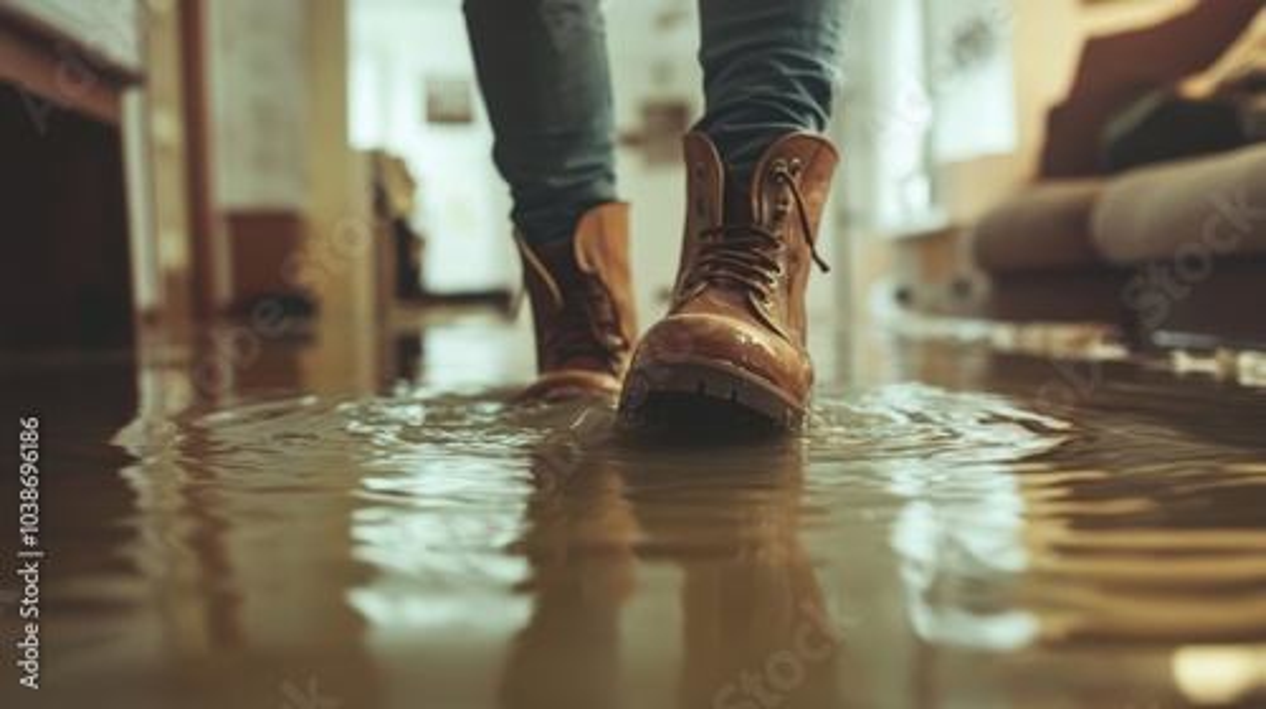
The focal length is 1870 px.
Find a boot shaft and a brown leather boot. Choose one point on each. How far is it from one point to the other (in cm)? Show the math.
Boot shaft: at (765, 211), depth ≈ 120.7 cm
Brown leather boot: at (738, 289), depth ≈ 118.5 cm
Difference in the image plane ≈ 5.5 cm
Depth difference = 120.7 − 118.5 = 2.2 cm
Straight-line distance = √(difference in the image plane² + depth difference²) = √(5.5² + 2.2²) = 5.9 cm
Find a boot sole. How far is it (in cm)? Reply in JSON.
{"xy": [707, 396], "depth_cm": 118.6}
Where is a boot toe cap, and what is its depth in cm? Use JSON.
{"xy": [725, 350], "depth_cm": 112.1}
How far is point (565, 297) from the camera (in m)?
1.404
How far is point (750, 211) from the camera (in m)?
1.207
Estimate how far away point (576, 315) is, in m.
1.403
